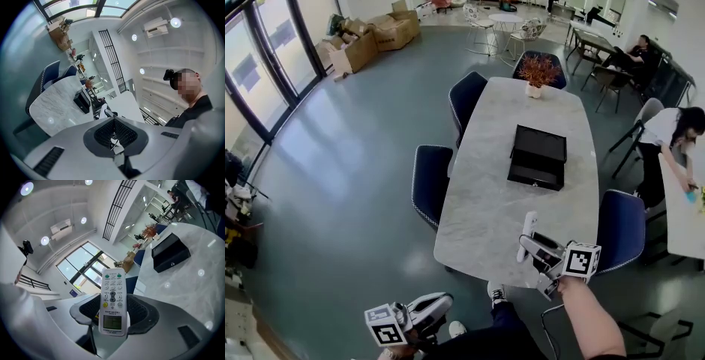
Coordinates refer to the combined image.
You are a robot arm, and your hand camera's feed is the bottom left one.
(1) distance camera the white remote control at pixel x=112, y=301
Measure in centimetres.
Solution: 8.1 centimetres
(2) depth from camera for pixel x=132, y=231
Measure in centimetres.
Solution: 505.7 centimetres
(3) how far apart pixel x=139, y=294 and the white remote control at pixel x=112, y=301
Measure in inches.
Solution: 13.8 inches
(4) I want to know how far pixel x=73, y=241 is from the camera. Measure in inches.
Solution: 132.1 inches
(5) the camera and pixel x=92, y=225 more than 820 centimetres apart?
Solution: No
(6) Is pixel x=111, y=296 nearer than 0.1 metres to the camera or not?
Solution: Yes
